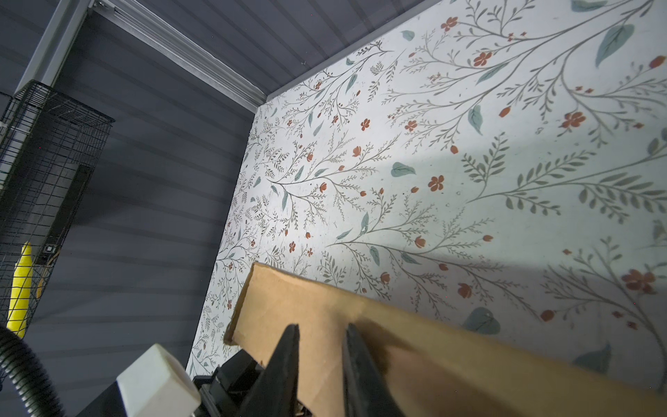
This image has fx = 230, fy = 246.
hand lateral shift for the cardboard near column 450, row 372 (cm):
4.0 to the right
